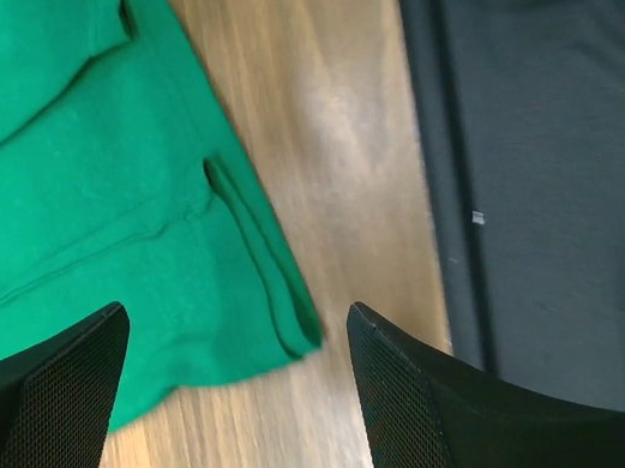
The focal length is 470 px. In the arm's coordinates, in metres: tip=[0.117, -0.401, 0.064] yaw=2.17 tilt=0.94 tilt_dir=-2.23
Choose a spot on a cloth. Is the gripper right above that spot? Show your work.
Cloth: at (61, 171)
Where the gripper would land: (282, 300)
Offset right in the image ≈ -0.113 m
Offset up in the image ≈ 0.060 m
Image right, in the arm's axes = (cos(yaw), sin(yaw)) = (cos(2.17), sin(2.17)) = (-0.564, 0.826)
Image up, in the arm's axes = (-sin(yaw), cos(yaw)) = (-0.826, -0.564)
Move = offset right × image right + offset up × image up = -0.113 × (-0.564, 0.826) + 0.060 × (-0.826, -0.564) = (0.014, -0.127) m
Target = tip + move = (0.117, -0.401) + (0.014, -0.127) = (0.131, -0.528) m
Distance to move = √(0.014² + (-0.127)²) = 0.128 m
Lined up (within 0.02 m)? 0.128 ≥ 0.02, so no
